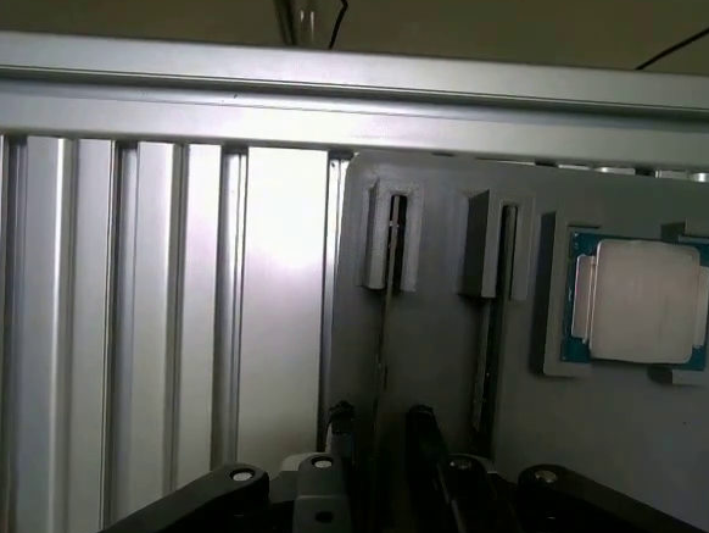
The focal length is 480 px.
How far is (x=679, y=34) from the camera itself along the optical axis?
1127 mm

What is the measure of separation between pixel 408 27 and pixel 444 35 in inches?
3.18

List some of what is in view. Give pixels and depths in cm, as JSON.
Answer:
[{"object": "edge-on ram", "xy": [388, 318], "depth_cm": 16.0}, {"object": "grey holder", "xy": [439, 350], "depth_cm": 17.5}]

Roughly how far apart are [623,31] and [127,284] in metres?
1.291

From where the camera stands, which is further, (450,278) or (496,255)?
(450,278)

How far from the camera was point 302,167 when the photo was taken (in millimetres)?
181

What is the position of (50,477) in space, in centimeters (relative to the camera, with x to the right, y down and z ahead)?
(-11.3, 7.8, 17.1)

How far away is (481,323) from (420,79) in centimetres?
9.4

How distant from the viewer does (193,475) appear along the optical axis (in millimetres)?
176

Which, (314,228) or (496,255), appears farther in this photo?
(314,228)

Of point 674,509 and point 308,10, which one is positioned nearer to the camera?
point 674,509

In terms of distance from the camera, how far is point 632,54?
1.117m

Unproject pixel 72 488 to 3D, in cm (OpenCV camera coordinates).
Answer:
(-10.5, 8.3, 17.2)

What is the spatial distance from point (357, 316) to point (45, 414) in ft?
0.398

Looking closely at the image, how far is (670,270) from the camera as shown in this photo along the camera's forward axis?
16.8 cm

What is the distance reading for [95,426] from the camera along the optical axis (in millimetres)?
173

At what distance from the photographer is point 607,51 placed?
111.3 cm

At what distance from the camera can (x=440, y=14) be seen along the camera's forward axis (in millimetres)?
1076
